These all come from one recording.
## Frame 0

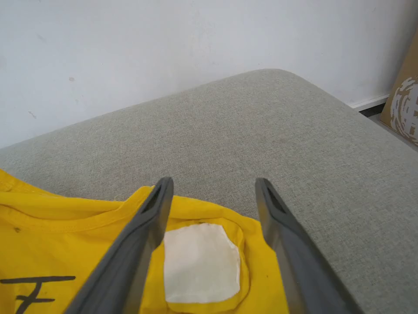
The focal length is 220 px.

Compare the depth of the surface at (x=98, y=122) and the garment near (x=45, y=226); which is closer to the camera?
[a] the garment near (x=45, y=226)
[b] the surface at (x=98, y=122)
a
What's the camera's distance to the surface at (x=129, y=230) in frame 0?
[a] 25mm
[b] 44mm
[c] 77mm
c
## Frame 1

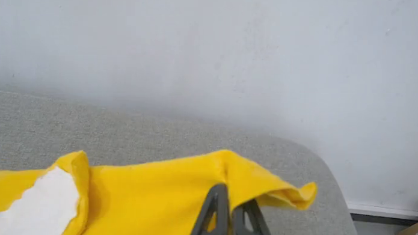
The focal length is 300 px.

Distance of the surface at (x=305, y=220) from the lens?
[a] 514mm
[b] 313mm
b
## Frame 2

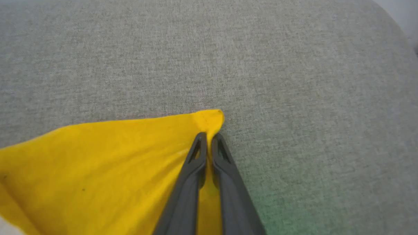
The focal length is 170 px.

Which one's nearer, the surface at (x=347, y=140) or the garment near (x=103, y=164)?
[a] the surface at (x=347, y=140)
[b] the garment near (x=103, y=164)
b
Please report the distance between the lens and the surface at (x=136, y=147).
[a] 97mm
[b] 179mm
a
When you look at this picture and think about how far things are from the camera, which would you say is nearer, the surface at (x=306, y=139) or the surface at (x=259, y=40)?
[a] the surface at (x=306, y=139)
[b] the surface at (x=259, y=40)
a
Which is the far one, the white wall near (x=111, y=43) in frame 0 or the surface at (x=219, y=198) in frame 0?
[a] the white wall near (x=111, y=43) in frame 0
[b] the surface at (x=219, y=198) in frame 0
a
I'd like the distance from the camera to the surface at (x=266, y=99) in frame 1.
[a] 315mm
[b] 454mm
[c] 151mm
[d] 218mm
b
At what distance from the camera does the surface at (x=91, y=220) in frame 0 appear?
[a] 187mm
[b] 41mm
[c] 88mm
a
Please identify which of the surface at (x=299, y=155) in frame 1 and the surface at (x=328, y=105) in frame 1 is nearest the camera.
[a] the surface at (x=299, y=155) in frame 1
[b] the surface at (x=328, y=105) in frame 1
a
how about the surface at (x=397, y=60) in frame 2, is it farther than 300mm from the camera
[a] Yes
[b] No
b
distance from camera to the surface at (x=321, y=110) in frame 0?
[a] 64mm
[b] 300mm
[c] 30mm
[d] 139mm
b
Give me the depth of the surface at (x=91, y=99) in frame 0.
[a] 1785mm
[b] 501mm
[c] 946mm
b
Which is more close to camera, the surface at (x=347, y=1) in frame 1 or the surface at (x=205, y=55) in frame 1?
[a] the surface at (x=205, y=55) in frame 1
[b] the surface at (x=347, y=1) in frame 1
b
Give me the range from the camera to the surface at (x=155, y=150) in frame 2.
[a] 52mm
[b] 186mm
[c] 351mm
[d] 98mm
d
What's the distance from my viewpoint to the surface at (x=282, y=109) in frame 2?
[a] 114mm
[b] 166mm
a
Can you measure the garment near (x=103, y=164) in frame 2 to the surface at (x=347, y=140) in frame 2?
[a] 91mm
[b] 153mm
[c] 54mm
b
